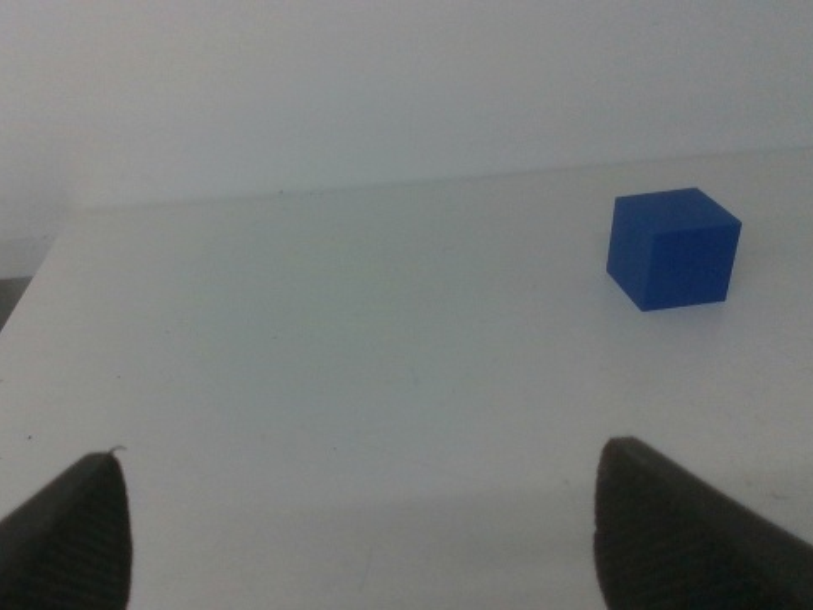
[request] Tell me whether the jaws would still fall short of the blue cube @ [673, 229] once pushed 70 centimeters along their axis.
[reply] No.
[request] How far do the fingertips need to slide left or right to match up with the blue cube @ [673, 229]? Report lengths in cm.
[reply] 17.5 to the right
